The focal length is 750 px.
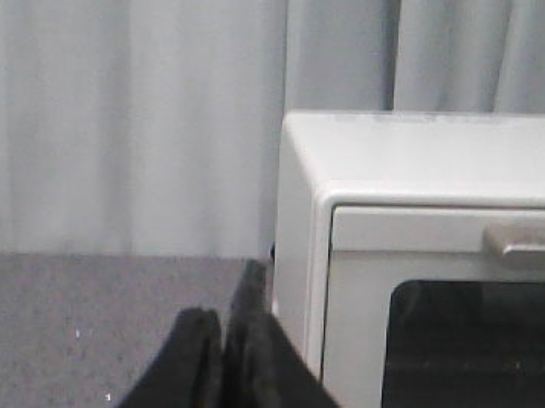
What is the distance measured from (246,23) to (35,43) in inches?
8.29

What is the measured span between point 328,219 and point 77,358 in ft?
1.02

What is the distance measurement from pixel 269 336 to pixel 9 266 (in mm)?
707

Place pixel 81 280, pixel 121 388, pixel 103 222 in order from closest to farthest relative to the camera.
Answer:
pixel 121 388
pixel 81 280
pixel 103 222

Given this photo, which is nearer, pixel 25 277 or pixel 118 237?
pixel 25 277

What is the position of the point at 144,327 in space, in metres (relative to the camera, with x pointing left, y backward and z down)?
(0.113, -0.653, 0.109)

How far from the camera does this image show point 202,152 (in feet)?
2.56

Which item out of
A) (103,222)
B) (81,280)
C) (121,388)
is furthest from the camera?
(103,222)

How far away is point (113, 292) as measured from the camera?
71.4cm

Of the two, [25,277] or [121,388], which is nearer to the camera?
[121,388]

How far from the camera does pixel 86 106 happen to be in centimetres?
75.8

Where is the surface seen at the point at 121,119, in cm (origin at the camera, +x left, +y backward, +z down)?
(15.6, -76.6, -8.7)

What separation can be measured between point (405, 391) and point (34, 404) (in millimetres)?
276

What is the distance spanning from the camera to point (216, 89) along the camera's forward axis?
2.504 feet

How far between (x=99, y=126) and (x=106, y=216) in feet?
0.32

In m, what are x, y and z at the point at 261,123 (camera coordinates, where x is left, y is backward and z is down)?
(0.011, -0.774, -0.084)

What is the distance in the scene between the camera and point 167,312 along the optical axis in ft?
2.24

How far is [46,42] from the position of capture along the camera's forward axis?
0.73m

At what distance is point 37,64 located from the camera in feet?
2.43

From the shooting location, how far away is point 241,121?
0.77 metres

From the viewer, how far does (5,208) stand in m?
0.78

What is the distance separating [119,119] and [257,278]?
0.65 m

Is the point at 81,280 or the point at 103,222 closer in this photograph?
the point at 81,280
